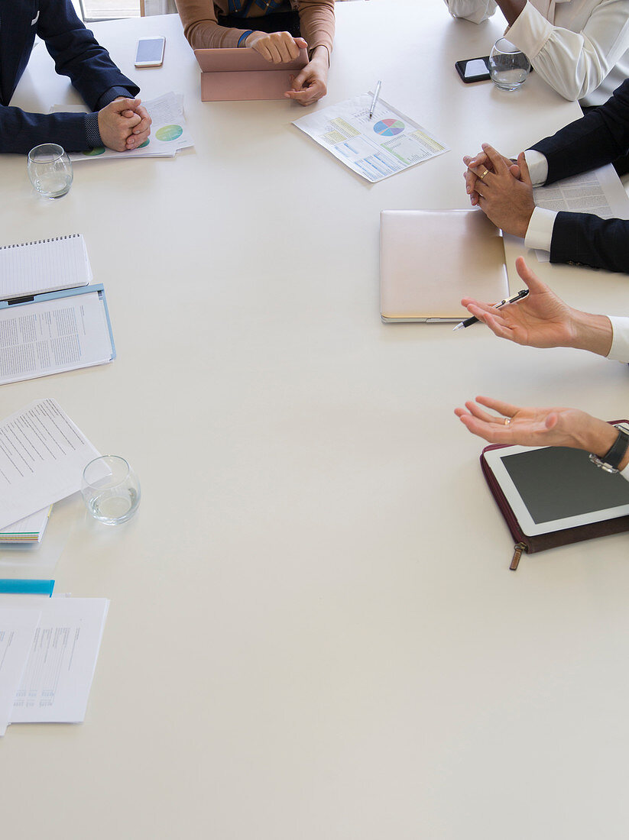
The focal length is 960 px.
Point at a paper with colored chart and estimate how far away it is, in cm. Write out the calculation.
Pixel: (370, 137)
Endpoints: (296, 120), (447, 150)
Apparent span = sqrt((447 - 296)^2 + (150 - 120)^2) = 154 px
Real span ≈ 30.0 cm
Depth = focal length * real span / apparent span = 960 * 30.0 / 154 = 187.0 cm
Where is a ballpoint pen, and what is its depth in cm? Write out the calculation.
Pixel: (495, 307)
Endpoints: (452, 330), (528, 290)
Apparent span = sqrt((528 - 452)^2 + (330 - 290)^2) = 86 px
Real span ≈ 13.3 cm
Depth = focal length * real span / apparent span = 960 * 13.3 / 86 = 148.5 cm
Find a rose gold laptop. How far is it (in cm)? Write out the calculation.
Pixel: (437, 263)
Endpoints: (380, 274), (503, 252)
Apparent span = sqrt((503 - 380)^2 + (274 - 252)^2) = 125 px
Real span ≈ 20.6 cm
Depth = focal length * real span / apparent span = 960 * 20.6 / 125 = 158.2 cm
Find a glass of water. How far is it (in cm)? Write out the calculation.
Pixel: (110, 489)
Endpoints: (102, 455), (118, 524)
Apparent span = sqrt((118 - 102)^2 + (524 - 455)^2) = 71 px
Real span ≈ 9.9 cm
Depth = focal length * real span / apparent span = 960 * 9.9 / 71 = 133.9 cm
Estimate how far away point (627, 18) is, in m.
1.855
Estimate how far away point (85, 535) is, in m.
1.328
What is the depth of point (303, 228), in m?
1.701
